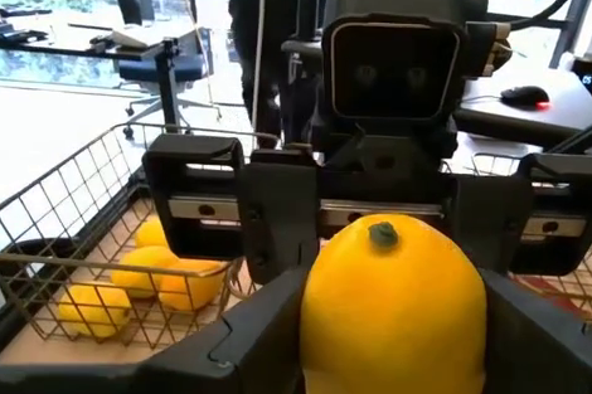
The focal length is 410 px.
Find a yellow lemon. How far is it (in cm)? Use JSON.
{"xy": [394, 293], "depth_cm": 8.1}
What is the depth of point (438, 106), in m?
0.161
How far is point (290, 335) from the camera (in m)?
0.082
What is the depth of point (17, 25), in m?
1.741
